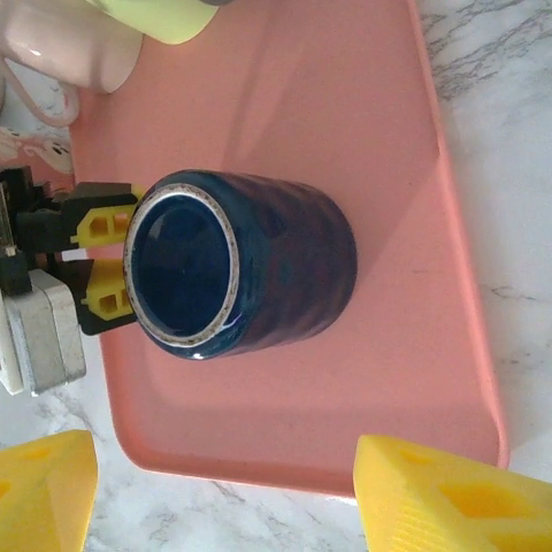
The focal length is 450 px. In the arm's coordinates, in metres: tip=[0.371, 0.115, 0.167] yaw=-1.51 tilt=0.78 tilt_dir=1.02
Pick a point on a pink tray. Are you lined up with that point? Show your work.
Pink tray: at (313, 92)
Spot straight below the gripper: (431, 354)
Offset right in the picture ≈ -0.058 m
Offset up in the picture ≈ 0.134 m
Picture right, in the arm's axes = (cos(yaw), sin(yaw)) = (cos(-1.51), sin(-1.51)) = (0.061, -0.998)
Picture up, in the arm's axes = (-sin(yaw), cos(yaw)) = (0.998, 0.061)
Move = offset right · picture right + offset up · picture up = -0.058 · (0.061, -0.998) + 0.134 · (0.998, 0.061) = (0.130, 0.066) m
New position = tip + move = (0.371, 0.115) + (0.130, 0.066) = (0.501, 0.181) m
Length of the move = √(0.130² + 0.066²) = 0.146 m
Lined up (within 0.02 m)? 0.146 ≥ 0.02, so no
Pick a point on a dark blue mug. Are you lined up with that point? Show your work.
Dark blue mug: at (239, 261)
Spot straight below the gripper: (431, 354)
Offset right in the picture ≈ -0.046 m
Offset up in the picture ≈ 0.042 m
Picture right, in the arm's axes = (cos(yaw), sin(yaw)) = (cos(-1.51), sin(-1.51)) = (0.061, -0.998)
Picture up, in the arm's axes = (-sin(yaw), cos(yaw)) = (0.998, 0.061)
Move = offset right · picture right + offset up · picture up = -0.046 · (0.061, -0.998) + 0.042 · (0.998, 0.061) = (0.039, 0.048) m
New position = tip + move = (0.371, 0.115) + (0.039, 0.048) = (0.410, 0.163) m
Length of the move = √(0.039² + 0.048²) = 0.062 m
Lined up (within 0.02 m)? 0.062 ≥ 0.02, so no
